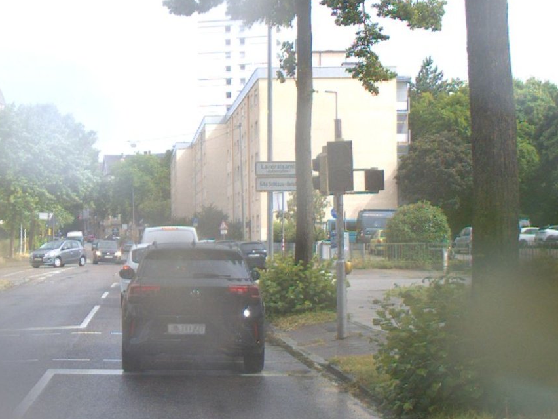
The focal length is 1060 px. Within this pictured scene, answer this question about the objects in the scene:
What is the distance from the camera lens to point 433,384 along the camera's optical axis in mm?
9168

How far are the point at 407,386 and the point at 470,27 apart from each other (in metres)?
3.12

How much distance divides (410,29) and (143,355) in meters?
12.9

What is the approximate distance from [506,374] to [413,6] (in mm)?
14482

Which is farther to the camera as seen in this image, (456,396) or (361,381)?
(361,381)

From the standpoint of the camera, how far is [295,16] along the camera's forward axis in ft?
72.4

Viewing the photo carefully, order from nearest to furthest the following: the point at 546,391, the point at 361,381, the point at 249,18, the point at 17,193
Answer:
the point at 546,391
the point at 361,381
the point at 249,18
the point at 17,193

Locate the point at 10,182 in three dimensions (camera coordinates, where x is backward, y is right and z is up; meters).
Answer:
(-74.23, -19.11, 1.84)

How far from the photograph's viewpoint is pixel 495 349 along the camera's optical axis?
9.07 m

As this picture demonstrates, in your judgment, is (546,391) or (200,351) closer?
(546,391)

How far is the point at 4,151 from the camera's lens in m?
73.1

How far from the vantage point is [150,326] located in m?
12.3

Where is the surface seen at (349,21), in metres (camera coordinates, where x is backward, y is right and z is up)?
(-22.20, 1.43, 3.68)

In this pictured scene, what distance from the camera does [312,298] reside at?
67.0 ft

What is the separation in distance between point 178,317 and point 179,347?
34cm

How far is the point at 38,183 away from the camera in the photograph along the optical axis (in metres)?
73.8

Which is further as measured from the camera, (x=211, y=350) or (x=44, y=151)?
(x=44, y=151)

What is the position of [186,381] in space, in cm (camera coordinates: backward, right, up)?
(-1215, -107, -189)

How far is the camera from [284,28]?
65.4 ft

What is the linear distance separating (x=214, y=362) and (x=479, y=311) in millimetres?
4048

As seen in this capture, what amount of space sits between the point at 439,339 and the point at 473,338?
0.34 meters

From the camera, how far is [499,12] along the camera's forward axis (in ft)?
31.5

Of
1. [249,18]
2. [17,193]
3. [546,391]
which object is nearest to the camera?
[546,391]
